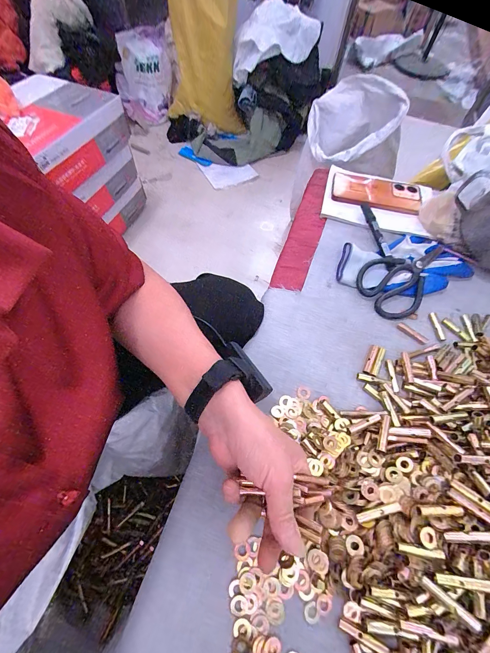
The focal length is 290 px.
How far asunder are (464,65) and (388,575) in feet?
6.36

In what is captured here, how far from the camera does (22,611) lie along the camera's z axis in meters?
0.27

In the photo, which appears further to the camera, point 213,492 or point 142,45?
point 142,45

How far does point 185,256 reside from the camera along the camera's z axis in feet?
3.59

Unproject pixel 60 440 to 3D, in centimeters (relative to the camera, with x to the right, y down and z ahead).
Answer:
(-15.7, 9.7, 24.5)

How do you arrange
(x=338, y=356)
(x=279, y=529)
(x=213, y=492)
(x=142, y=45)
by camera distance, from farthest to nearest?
(x=142, y=45) > (x=338, y=356) > (x=213, y=492) > (x=279, y=529)

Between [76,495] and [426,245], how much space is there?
0.56 meters

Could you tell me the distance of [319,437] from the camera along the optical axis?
334mm

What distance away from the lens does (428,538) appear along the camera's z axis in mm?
272

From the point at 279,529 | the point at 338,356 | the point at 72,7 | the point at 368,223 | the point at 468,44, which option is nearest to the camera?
the point at 279,529

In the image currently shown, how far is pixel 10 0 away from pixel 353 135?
1.02 metres

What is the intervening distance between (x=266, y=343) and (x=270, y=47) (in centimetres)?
84.8

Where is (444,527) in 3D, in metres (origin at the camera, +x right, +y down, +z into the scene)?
(0.191, 0.192, 0.274)

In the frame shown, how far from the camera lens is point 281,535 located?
0.784 ft

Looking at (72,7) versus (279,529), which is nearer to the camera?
(279,529)

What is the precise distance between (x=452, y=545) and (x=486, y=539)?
1.14 inches

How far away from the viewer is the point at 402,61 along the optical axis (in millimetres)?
1102

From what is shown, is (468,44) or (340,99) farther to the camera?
(468,44)

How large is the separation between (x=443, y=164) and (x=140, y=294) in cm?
99.8

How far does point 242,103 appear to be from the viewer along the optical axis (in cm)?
101.9

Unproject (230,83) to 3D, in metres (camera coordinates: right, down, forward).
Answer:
(-0.049, -0.822, 0.974)

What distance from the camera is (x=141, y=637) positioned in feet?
0.84

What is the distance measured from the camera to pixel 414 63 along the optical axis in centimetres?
110.4
